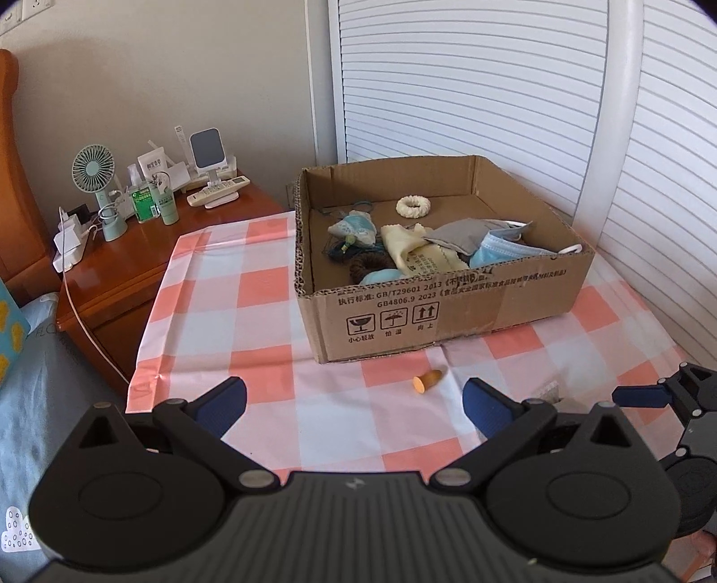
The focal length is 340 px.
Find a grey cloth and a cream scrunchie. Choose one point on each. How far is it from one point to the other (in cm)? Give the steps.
Grey cloth: at (466, 231), depth ≈ 32.0 cm
Cream scrunchie: at (413, 206), depth ≈ 42.3 cm
Gap in the image plane ≈ 6.5 cm
Depth gap = 42.3 - 32.0 = 10.3 cm
Total distance = √(gap in the image plane² + depth gap²) = √(6.5² + 10.3²) = 12.2 cm
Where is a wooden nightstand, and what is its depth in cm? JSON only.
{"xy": [135, 256], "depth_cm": 51.5}
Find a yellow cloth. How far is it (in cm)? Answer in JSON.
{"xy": [417, 250], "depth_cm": 33.6}
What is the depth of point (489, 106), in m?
0.493
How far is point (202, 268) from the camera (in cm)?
37.7
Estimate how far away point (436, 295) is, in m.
0.234
